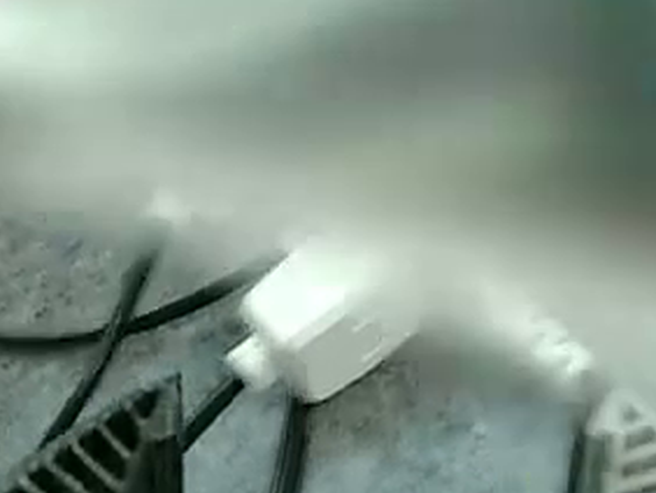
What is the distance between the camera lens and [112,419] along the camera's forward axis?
0.118m

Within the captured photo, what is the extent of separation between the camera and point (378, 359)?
22.8 cm

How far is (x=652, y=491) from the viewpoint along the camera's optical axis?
104 millimetres

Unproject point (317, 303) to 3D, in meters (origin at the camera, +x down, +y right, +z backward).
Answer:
(0.012, -0.002, -0.213)

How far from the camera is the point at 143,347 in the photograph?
0.259m

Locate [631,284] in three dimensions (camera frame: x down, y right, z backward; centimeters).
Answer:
(0.8, 6.3, -22.5)

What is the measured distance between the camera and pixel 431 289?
221 mm

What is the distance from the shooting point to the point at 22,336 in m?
0.274

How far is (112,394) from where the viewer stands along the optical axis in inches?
10.00

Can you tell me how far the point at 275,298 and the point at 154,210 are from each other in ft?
0.259

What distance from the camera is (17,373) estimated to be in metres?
0.268

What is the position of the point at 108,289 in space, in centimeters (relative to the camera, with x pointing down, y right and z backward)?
(1.1, -5.8, -27.4)

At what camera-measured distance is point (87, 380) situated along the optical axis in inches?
9.85

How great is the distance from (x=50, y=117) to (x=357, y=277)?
0.471 ft
